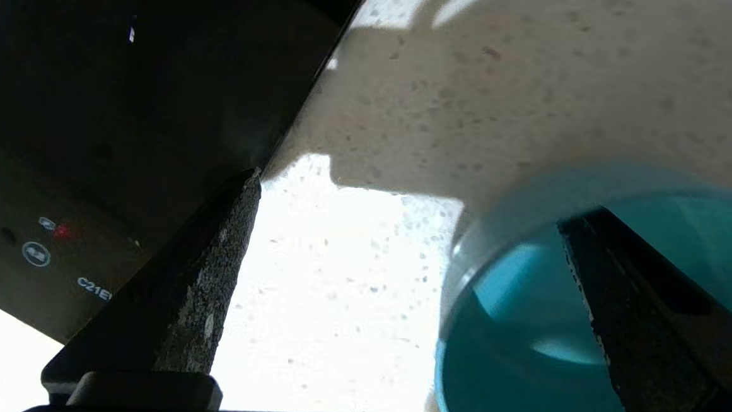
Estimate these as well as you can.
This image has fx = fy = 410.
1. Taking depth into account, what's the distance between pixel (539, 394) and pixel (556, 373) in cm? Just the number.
1.2
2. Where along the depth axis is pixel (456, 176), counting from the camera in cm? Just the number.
16.2
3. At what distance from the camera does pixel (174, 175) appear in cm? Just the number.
17.1
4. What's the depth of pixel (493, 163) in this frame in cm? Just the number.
15.7
